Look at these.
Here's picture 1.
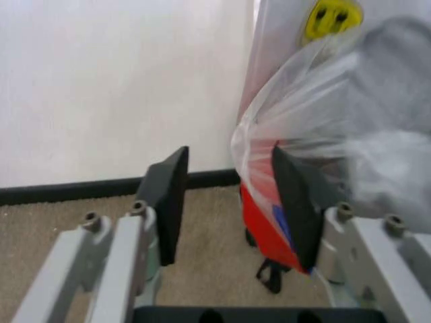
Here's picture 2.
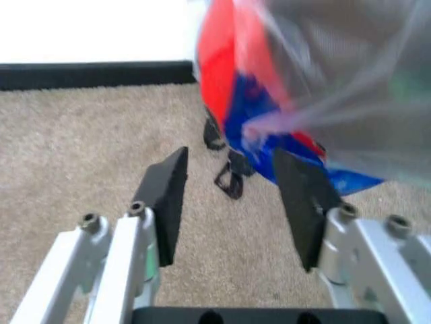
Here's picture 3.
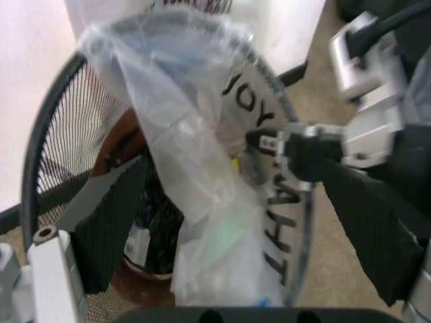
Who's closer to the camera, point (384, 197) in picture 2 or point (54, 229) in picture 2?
point (54, 229) in picture 2
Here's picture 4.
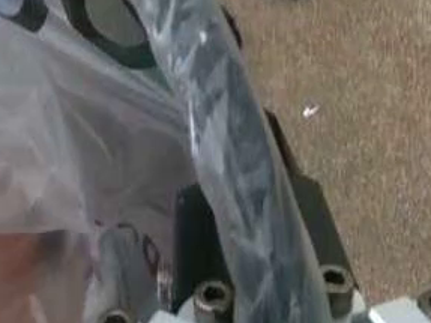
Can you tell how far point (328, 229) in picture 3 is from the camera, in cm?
about 55.4cm
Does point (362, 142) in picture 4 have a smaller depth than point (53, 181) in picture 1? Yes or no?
yes
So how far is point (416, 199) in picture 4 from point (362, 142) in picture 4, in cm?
about 4.5cm
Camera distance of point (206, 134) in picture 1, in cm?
about 53.0cm
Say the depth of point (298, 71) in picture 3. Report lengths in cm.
about 76.7cm
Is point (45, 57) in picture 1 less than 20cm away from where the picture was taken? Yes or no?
no
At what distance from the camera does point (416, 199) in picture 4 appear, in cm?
about 32.5cm
